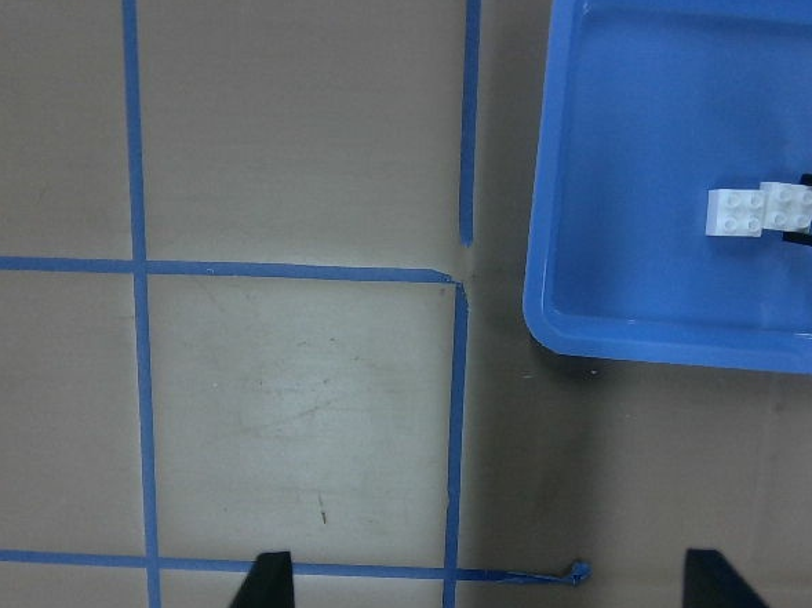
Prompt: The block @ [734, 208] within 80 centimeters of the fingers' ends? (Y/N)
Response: Y

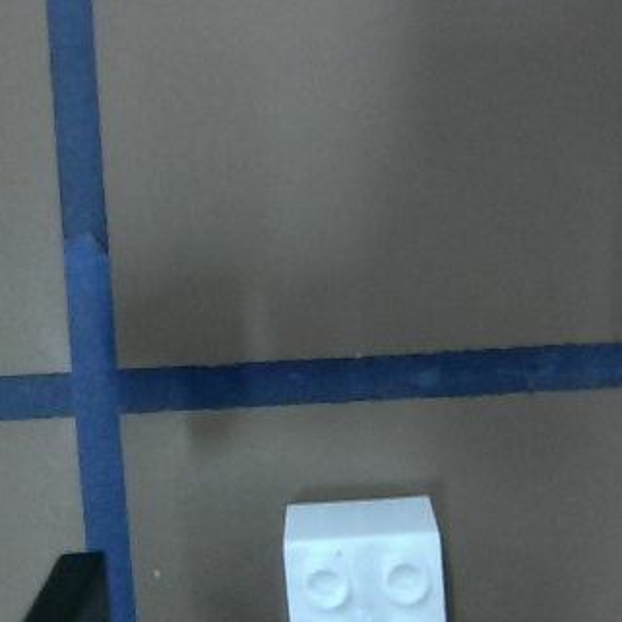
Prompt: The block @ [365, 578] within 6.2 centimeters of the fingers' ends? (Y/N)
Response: Y

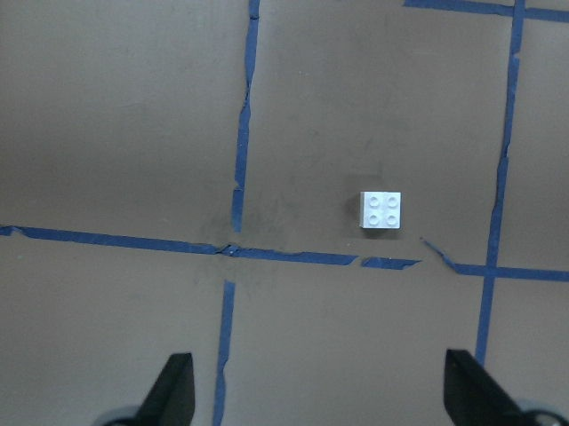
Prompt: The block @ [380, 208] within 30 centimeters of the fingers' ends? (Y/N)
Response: Y

